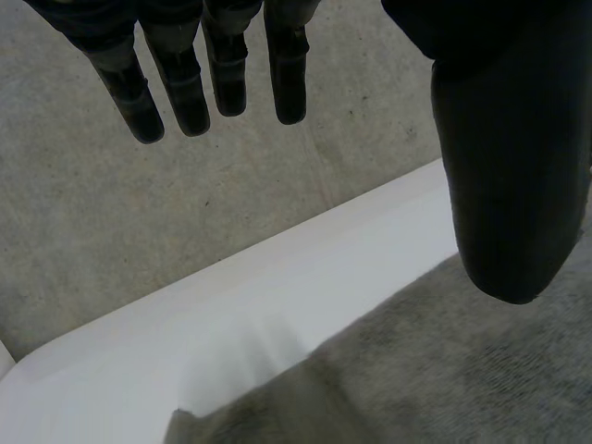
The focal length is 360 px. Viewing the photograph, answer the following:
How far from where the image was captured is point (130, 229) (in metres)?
0.584

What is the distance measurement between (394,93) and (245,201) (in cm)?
35.6

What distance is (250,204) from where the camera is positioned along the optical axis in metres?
0.641

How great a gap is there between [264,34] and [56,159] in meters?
0.383

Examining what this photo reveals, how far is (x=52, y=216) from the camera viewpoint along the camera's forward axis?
545 mm

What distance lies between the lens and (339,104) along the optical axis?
668 millimetres

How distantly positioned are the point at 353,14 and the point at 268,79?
0.204 metres

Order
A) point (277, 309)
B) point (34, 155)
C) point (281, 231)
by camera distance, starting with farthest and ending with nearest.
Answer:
1. point (281, 231)
2. point (34, 155)
3. point (277, 309)

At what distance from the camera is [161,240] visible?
0.601 meters

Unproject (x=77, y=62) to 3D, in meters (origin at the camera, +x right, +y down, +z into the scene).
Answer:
(-0.323, -0.239, 0.529)

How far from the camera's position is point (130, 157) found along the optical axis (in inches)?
22.42

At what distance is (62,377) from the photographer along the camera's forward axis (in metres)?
0.442

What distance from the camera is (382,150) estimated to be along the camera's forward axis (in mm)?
709

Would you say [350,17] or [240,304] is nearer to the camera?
[240,304]

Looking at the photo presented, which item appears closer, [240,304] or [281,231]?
[240,304]

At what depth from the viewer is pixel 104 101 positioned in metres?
0.547

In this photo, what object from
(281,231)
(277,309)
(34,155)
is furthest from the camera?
(281,231)

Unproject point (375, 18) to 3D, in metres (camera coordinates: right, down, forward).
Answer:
(0.145, -0.382, 0.668)

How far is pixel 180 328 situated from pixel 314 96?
449 millimetres

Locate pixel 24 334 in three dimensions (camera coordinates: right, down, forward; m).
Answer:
(-0.419, 0.168, 0.554)

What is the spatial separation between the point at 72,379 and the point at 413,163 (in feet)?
2.183

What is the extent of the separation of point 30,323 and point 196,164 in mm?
355
